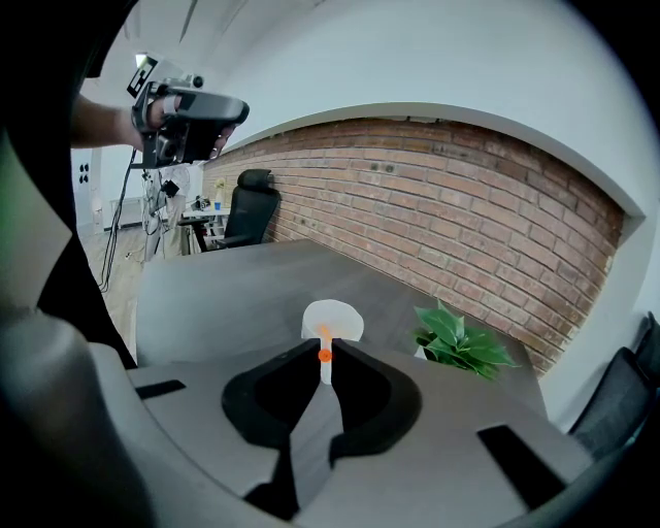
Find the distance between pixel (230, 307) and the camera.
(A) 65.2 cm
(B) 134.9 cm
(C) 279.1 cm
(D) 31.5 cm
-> D
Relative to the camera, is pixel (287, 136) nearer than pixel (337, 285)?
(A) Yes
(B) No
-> B
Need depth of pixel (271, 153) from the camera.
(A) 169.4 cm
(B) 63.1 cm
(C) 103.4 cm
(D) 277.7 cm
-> C
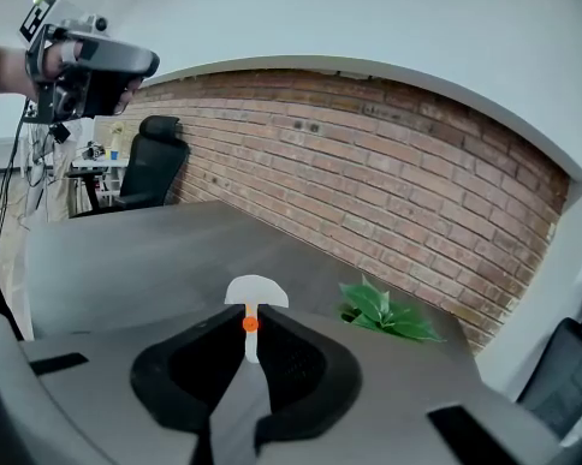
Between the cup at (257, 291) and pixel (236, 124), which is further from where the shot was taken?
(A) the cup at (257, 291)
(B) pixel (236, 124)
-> B
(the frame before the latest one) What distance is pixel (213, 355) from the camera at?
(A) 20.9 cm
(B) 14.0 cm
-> A
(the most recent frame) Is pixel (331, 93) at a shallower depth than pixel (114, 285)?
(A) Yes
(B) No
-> B
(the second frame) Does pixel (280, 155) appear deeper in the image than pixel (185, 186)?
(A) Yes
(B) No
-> B
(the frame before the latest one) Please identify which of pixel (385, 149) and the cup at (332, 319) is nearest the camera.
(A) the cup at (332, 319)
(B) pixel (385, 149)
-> A
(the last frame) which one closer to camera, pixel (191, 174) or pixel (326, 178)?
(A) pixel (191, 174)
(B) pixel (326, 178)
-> B
